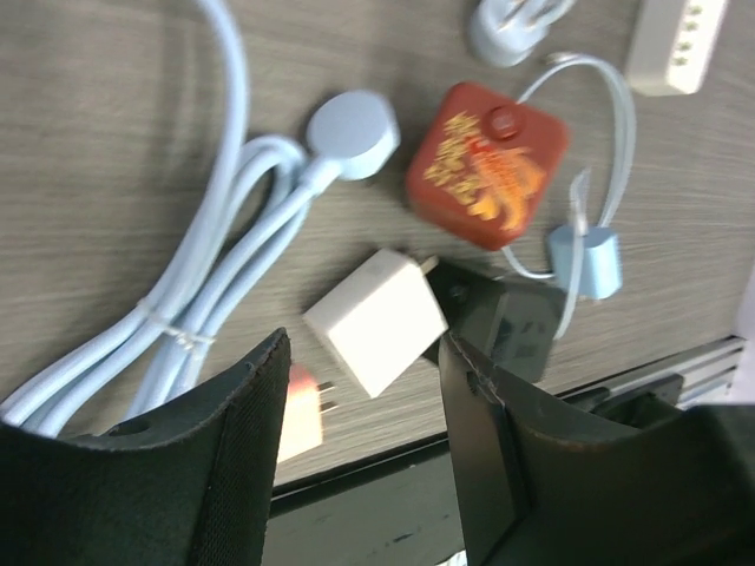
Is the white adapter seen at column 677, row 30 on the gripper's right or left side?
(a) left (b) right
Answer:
(b)
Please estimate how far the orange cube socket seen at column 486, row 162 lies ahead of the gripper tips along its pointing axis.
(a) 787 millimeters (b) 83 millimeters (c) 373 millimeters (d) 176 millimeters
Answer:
(b)
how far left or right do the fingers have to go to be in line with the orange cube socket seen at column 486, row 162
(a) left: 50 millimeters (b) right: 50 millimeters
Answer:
(b)
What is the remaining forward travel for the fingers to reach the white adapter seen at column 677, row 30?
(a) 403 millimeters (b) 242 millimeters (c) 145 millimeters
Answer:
(b)
